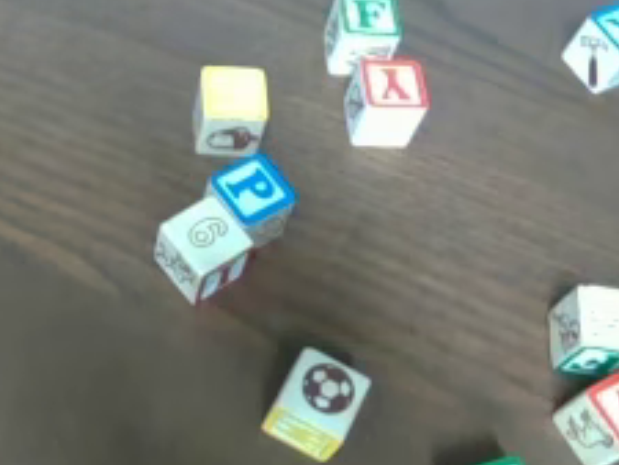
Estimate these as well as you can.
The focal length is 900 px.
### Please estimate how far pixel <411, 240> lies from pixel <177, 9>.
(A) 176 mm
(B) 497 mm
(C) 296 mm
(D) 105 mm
(A)

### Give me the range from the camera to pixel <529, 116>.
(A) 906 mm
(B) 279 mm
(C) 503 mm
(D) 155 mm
(C)

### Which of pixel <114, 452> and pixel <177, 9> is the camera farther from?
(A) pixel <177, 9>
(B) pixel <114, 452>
(A)

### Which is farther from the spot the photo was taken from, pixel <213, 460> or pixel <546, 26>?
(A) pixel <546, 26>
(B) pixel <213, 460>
(A)

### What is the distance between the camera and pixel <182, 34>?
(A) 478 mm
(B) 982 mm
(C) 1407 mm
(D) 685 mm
(A)

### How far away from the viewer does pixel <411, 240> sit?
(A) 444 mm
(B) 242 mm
(A)

